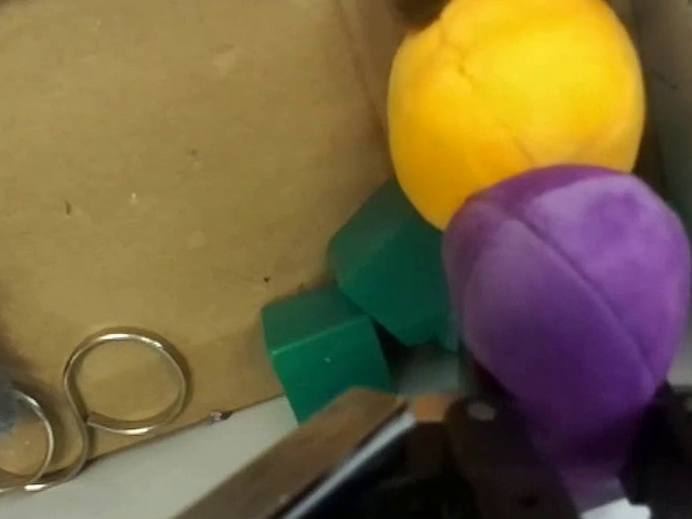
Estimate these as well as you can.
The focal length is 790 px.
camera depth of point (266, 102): 24 centimetres
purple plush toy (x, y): (571, 277)
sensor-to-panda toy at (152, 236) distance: no panda toy in this image
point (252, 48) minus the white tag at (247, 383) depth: white tag not visible
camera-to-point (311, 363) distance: 24 centimetres
